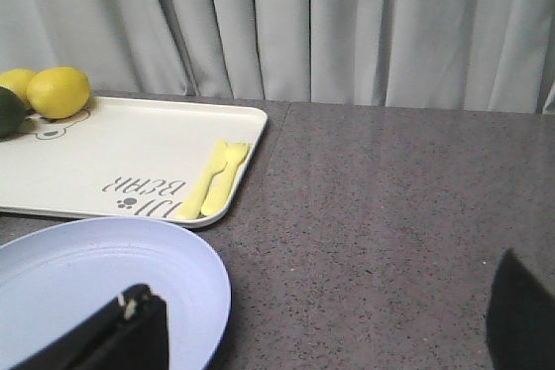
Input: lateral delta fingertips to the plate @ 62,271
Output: Roughly 0.220 m left for the plate @ 62,271.
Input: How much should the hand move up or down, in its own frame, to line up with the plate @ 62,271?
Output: Go 0.150 m down.
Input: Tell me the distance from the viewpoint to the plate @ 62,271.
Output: It's roughly 0.422 m from the lens.
